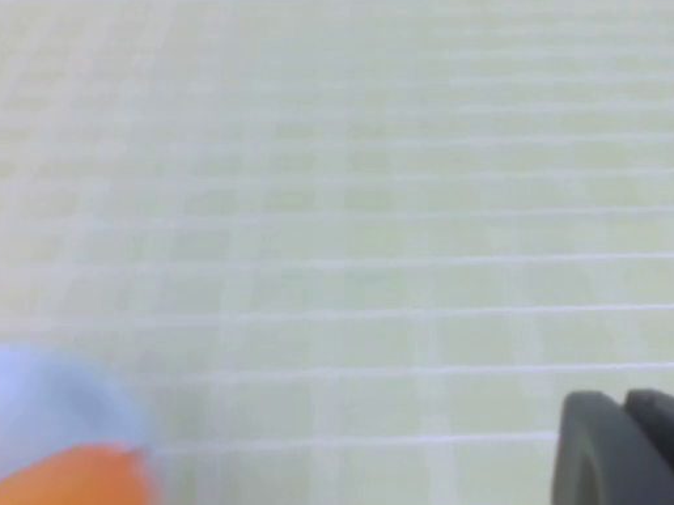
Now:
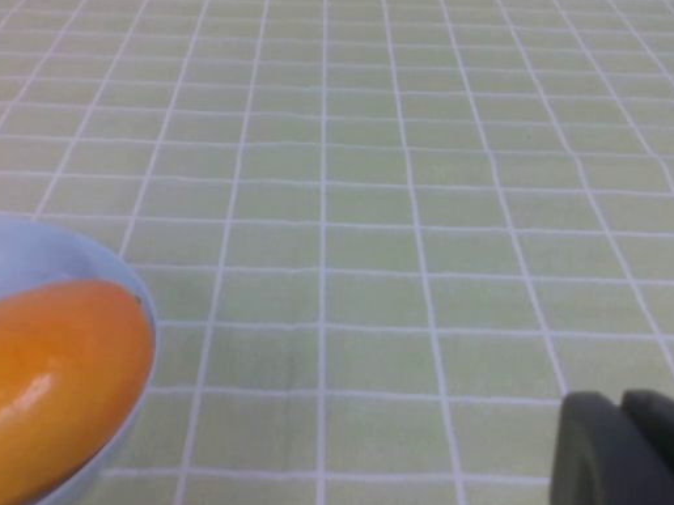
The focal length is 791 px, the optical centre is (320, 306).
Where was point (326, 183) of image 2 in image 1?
[328, 263]
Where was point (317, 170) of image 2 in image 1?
[319, 248]
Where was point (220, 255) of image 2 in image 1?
[224, 360]
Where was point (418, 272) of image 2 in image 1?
[428, 367]
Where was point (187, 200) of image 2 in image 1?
[188, 296]
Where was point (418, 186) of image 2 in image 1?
[424, 260]
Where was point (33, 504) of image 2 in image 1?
out of view
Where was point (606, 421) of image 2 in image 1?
on the gripper
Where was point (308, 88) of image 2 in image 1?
[306, 147]
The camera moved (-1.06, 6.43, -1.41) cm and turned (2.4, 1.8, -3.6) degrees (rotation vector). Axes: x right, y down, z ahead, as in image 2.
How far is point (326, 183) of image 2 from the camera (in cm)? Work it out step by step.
In image 1: (328, 263)
Lens distortion: small
Corrected for the turn = (328, 263) rotated by (-2.4, -1.8, 3.6) degrees = (305, 296)
Shift in y = 296 - 183 = 113 px
Pixels from centre = 296 - 306 = -10 px
Depth = (focal length × move down - pixels from centre × move ahead) / shift = (791 × 6.43 - (-10) × (-1.41)) / 113 = (5086.13 - 14.1) / 113 = 5072.03 / 113 = 44.9 cm
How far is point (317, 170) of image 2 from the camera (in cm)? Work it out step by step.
In image 1: (319, 248)
Lens distortion: small
Corrected for the turn = (319, 248) rotated by (-2.4, -1.8, 3.6) degrees = (297, 280)
Shift in y = 280 - 170 = 110 px
Pixels from centre = 280 - 306 = -26 px
Depth = (focal length × move down - pixels from centre × move ahead) / shift = (791 × 6.43 - (-26) × (-1.41)) / 110 = (5086.13 - 36.66) / 110 = 5049.47 / 110 = 45.9 cm
